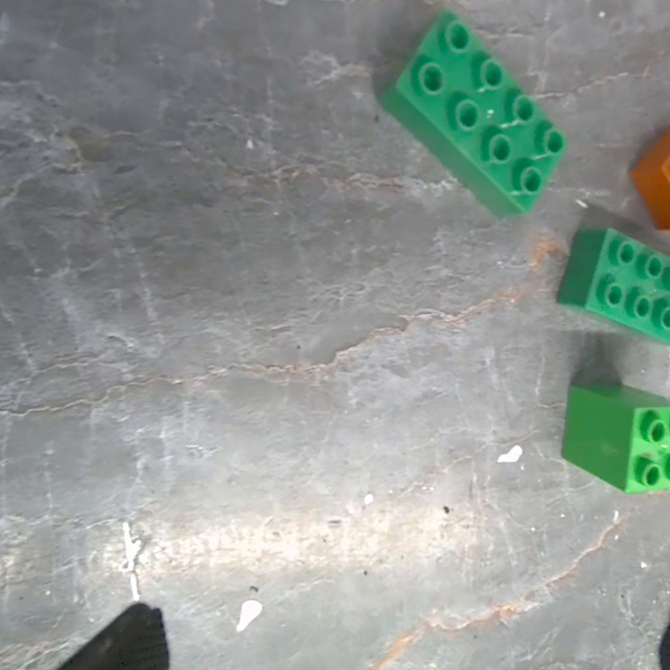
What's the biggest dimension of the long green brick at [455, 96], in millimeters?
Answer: 60 millimeters
